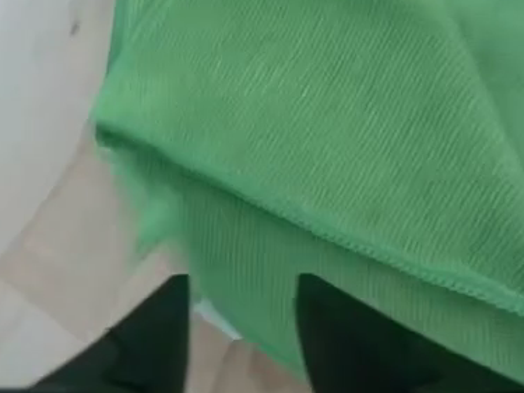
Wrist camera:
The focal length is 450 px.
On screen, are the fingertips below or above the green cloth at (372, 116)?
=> In the photo, the fingertips are below the green cloth at (372, 116).
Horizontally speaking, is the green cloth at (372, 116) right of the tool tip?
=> yes
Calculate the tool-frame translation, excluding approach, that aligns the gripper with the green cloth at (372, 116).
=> Move the gripper 53 millimetres right and 33 millimetres up.
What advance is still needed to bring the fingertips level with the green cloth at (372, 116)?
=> Something like 76 millimetres.
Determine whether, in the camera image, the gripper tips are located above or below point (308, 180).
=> In the camera image, the gripper tips are below point (308, 180).
